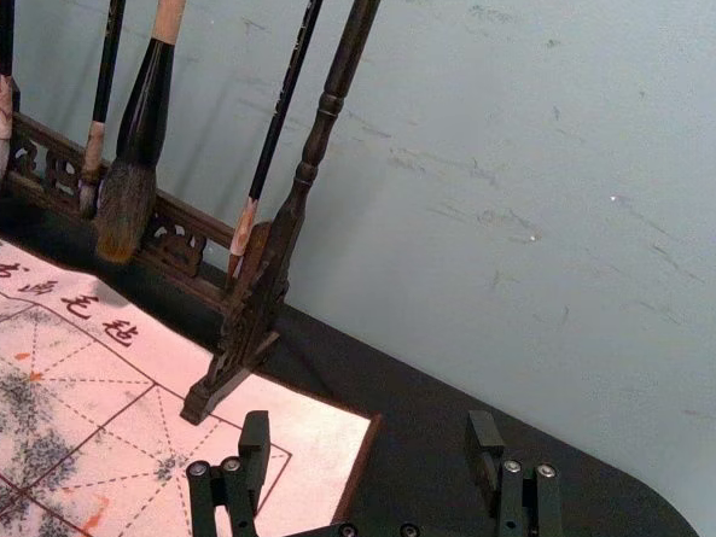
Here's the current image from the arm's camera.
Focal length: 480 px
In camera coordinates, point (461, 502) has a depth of 31.6 centimeters.
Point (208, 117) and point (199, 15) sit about 8.1 centimeters from each other.
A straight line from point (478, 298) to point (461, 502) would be 16.3 centimeters long.
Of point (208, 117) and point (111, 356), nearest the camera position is point (111, 356).
